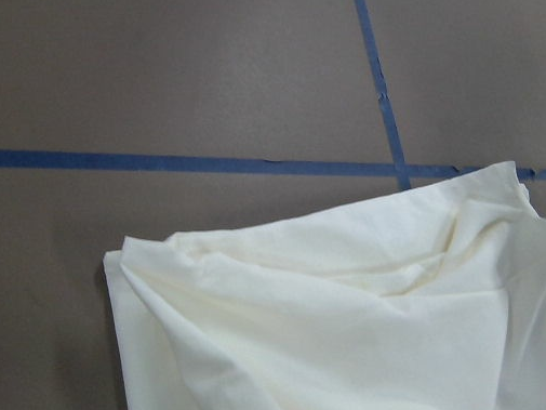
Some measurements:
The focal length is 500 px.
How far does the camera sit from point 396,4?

16.3 in

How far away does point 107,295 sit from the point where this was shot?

9.9 in

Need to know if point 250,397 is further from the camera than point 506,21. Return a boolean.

false

